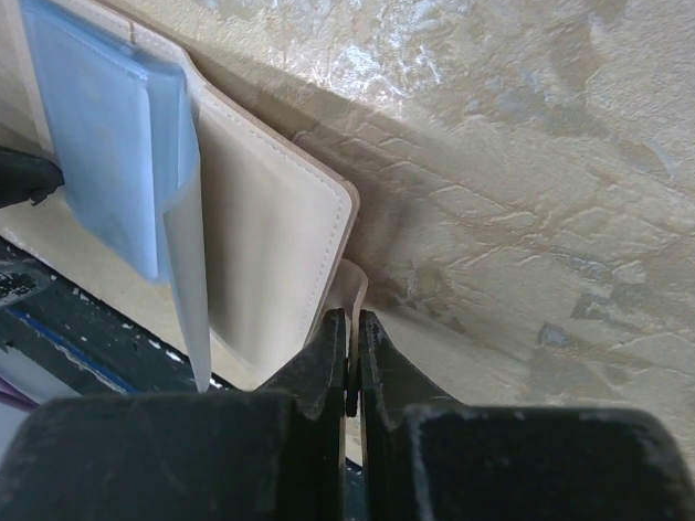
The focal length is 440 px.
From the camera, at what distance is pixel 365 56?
0.12 metres

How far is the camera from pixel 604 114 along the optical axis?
9.7 cm

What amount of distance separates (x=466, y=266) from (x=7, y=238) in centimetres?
27.9

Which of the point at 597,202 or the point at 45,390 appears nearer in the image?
the point at 597,202

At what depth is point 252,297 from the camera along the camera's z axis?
0.527ft

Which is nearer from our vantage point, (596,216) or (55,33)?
(596,216)

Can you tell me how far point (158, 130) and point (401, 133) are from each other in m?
0.08

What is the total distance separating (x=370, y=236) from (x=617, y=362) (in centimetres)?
8.3

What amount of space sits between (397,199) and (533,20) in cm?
5.7

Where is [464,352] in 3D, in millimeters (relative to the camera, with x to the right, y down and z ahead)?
(40, 32, 148)

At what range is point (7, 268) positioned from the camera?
15.0 centimetres

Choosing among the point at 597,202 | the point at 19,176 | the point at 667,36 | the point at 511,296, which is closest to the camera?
the point at 667,36

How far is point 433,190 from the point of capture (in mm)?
125

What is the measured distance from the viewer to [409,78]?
4.47 inches

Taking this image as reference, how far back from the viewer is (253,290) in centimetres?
15.8

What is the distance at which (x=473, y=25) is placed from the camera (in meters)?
0.10

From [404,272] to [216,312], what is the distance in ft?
0.28

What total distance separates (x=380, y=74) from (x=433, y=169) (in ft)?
0.10

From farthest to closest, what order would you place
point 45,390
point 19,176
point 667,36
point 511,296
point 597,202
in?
point 45,390 > point 19,176 > point 511,296 > point 597,202 > point 667,36

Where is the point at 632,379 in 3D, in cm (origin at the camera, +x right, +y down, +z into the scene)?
(8.4, 3.5, 12.4)

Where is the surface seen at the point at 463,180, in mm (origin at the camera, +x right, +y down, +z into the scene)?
(32, -22, 120)

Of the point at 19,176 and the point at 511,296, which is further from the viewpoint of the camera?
the point at 19,176

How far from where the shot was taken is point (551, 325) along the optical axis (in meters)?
0.13
